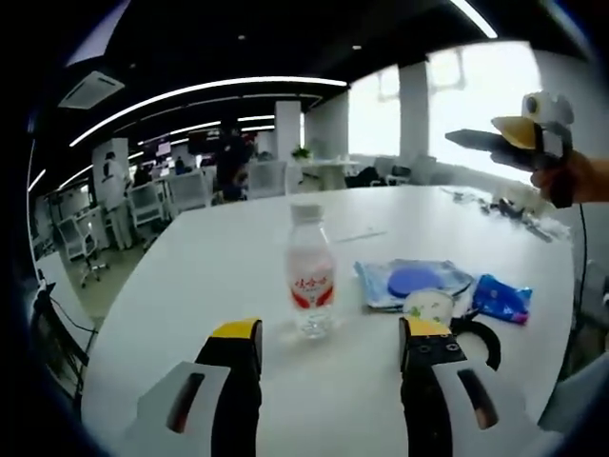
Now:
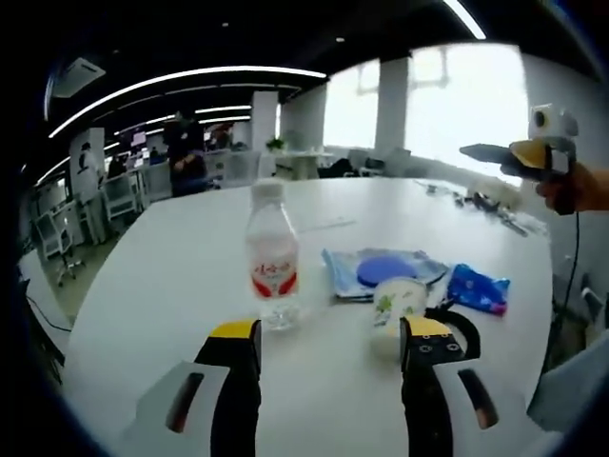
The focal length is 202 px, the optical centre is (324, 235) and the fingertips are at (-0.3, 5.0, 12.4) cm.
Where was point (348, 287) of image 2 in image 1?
[379, 297]
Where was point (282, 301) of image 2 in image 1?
[317, 311]
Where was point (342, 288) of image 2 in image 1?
[373, 299]
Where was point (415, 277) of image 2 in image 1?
[442, 288]
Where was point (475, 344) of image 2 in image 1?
[496, 352]
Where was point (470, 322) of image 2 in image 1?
[492, 331]
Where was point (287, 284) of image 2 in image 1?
[324, 296]
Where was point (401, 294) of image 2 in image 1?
[429, 305]
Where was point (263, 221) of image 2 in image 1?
[302, 237]
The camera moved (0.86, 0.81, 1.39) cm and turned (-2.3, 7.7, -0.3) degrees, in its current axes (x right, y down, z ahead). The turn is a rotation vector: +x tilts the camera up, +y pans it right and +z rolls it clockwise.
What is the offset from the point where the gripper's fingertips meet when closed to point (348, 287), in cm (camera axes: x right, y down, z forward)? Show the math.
Same point in image 1: (379, 297)
Lens distortion: small
With the camera's turn undone = (379, 297) rotated by (2.3, -7.7, 0.3) degrees = (350, 287)
Shift in x = 350 - 348 = 2 px, too small to triangulate
Depth by eye ≈ 30.2 cm
Right of the camera ≈ 3.7 cm
Down from the camera ≈ 8.0 cm
Offset = (right, down, depth) - fingertips = (3.7, 8.0, 30.2) - (-0.3, 5.0, 12.4) = (4.0, 3.0, 17.8) cm
Between the fingers? no
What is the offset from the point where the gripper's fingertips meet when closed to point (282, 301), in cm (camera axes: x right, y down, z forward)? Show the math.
Same point in image 1: (317, 311)
Lens distortion: small
With the camera's turn undone = (317, 311) rotated by (2.3, -7.7, 0.3) degrees = (289, 303)
Shift in x = 289 - 282 = 7 px, too small to triangulate
Depth by eye ≈ 20.6 cm
Right of the camera ≈ -4.5 cm
Down from the camera ≈ 7.1 cm
Offset = (right, down, depth) - fingertips = (-4.5, 7.1, 20.6) - (-0.3, 5.0, 12.4) = (-4.2, 2.1, 8.2) cm
Between the fingers? no
